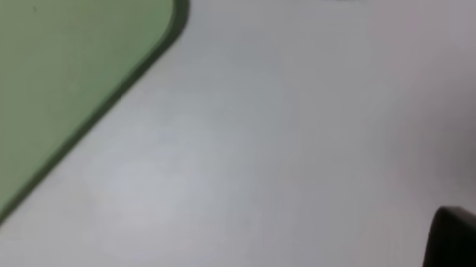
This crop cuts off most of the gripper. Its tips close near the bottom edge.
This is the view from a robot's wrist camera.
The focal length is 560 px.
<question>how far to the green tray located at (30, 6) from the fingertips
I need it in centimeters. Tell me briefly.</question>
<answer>31.5 centimetres away.</answer>
